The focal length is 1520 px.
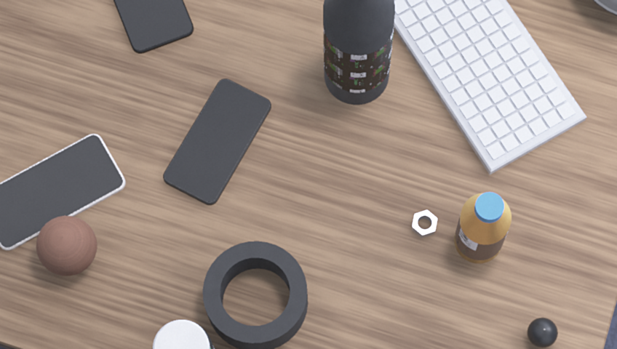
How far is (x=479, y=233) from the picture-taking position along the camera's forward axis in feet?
5.25

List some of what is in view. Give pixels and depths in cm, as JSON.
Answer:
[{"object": "bottle", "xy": [482, 227], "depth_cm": 159.5}]

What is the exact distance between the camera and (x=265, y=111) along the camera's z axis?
68.80 inches

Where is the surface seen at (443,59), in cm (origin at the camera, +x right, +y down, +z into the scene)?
(15.7, -13.3, 175.8)

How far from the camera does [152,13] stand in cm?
178.8

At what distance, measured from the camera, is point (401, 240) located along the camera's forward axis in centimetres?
170.6

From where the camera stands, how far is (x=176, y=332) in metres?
1.57

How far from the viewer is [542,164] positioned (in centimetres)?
173.1

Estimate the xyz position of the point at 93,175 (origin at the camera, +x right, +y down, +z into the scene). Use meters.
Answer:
(-0.245, 0.001, 1.727)

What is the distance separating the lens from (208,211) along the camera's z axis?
1.72 meters

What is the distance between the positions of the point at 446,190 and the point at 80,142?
1.385 feet

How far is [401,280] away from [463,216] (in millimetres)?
125

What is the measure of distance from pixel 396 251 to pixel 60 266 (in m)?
0.37

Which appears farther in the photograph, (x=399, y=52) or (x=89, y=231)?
(x=399, y=52)

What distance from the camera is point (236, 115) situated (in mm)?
1747

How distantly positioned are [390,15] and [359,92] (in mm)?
160
